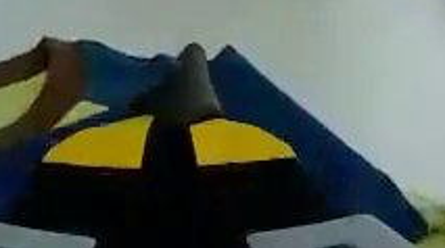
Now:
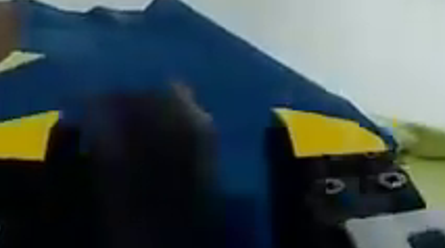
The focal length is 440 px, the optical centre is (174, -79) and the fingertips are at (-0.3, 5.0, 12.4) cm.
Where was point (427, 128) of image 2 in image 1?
out of view
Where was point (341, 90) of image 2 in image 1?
[383, 164]
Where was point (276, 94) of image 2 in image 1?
[324, 166]
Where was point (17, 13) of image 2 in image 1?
[83, 57]
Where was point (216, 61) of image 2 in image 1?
[271, 125]
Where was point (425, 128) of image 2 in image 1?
out of view
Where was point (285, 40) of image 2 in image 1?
[335, 103]
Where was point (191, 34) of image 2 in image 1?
[250, 93]
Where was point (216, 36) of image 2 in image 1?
[274, 98]
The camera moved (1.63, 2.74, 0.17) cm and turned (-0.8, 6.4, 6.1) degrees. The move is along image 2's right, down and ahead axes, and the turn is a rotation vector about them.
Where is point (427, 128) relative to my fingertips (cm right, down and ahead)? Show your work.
In image 1: out of view, so can't triangulate
Depth ≈ 14.6 cm
Right of the camera ≈ 10.5 cm
Down from the camera ≈ 8.6 cm
Offset = (right, down, depth) - fingertips = (10.5, 8.6, 14.6) - (-0.3, 5.0, 12.4) = (10.8, 3.6, 2.2) cm
Is that point where the fingertips would close? no
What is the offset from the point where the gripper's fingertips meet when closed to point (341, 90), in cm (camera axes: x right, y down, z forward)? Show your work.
In image 1: (383, 164)
Lens distortion: too large to triangulate
Depth ≈ 19.5 cm
Right of the camera ≈ 8.3 cm
Down from the camera ≈ 8.4 cm
Offset = (right, down, depth) - fingertips = (8.3, 8.4, 19.5) - (-0.3, 5.0, 12.4) = (8.6, 3.4, 7.1) cm
Is that point where the fingertips would close? no
